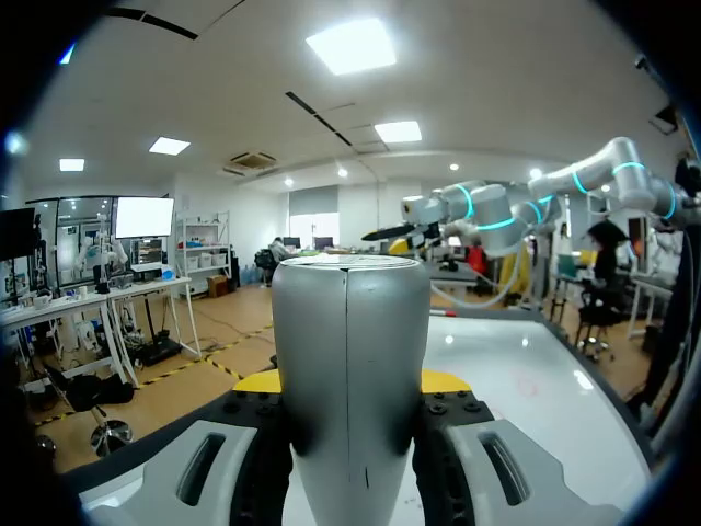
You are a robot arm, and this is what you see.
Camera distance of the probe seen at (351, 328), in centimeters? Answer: approx. 6.2 cm
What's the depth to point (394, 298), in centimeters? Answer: approx. 6.4 cm
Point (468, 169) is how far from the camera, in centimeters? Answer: approx. 387.5 cm
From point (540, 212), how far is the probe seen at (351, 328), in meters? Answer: approx. 0.747 m
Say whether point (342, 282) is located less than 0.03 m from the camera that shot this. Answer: no
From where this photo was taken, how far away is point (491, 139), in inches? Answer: approx. 105.0 in
